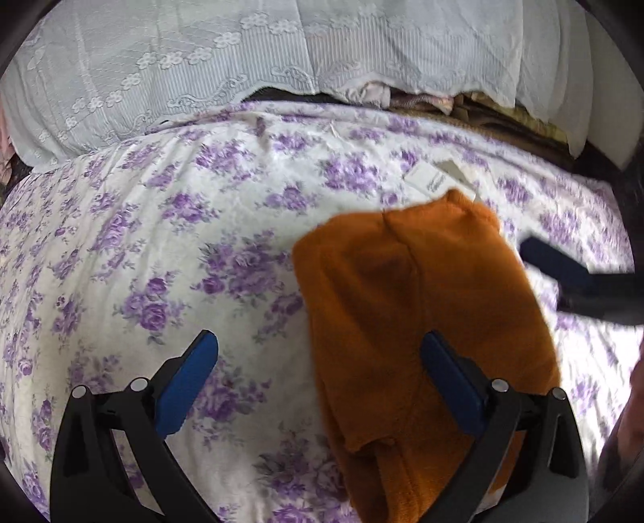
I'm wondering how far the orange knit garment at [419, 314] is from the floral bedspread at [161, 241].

Around 0.203 m, point to point.

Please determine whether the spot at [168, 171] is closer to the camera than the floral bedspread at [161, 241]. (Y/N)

N

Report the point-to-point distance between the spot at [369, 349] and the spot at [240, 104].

About 0.418 m, straight-line.

